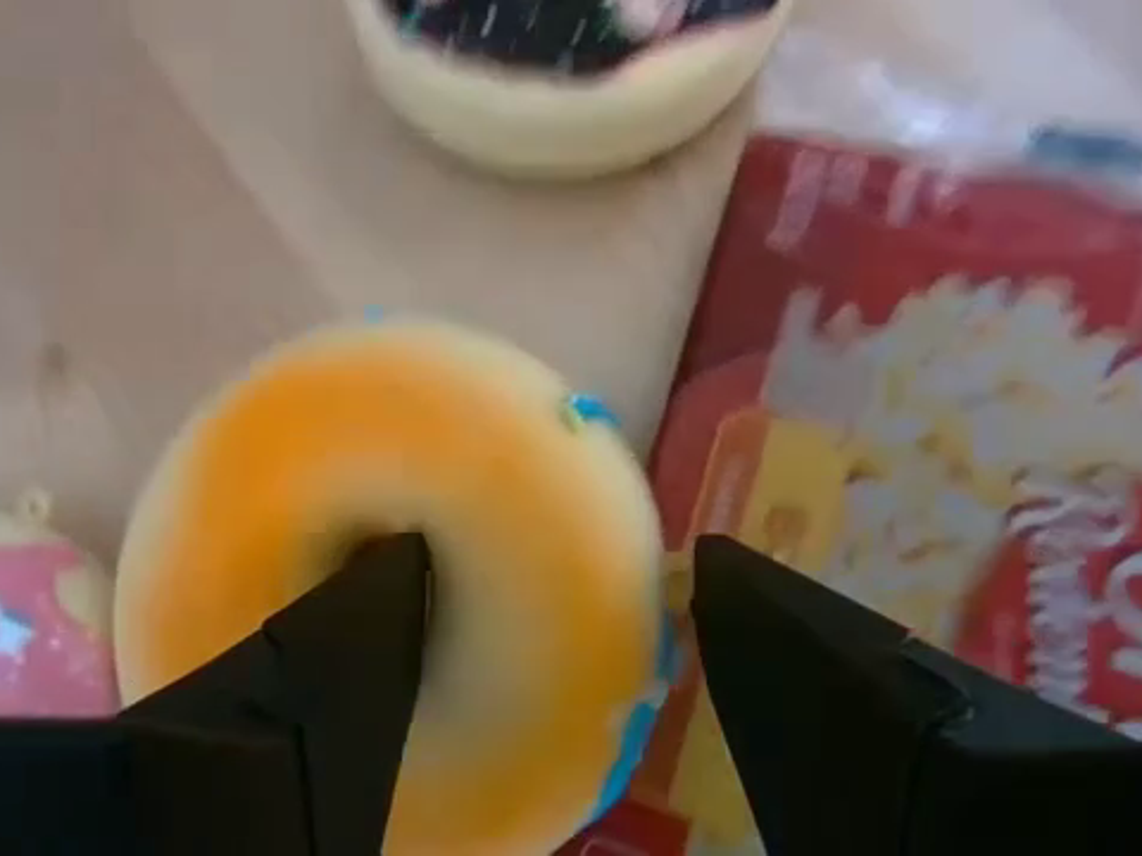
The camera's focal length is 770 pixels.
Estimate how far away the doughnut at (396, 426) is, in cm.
11.2
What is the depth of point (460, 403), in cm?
10.5
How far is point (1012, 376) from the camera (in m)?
0.121
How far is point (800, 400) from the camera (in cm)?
12.5
